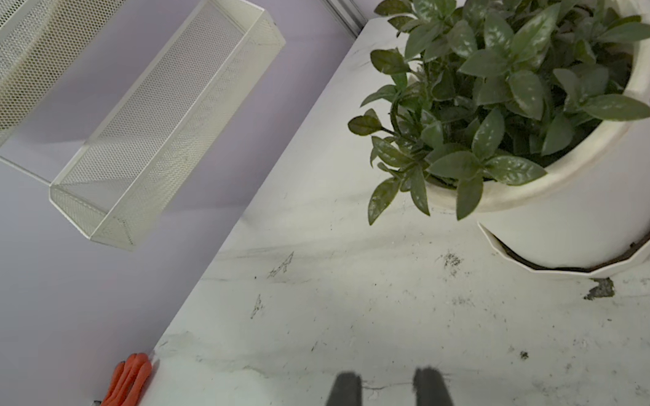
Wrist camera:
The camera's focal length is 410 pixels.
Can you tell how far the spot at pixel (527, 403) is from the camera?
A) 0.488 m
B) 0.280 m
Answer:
B)
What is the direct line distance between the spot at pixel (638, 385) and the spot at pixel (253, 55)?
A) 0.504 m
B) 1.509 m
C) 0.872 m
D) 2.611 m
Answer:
A)
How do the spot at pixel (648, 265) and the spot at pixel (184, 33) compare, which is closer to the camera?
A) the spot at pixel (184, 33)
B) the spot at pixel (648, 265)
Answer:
B)
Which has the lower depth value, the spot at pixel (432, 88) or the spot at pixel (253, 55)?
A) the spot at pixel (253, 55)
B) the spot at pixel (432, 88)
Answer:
B)
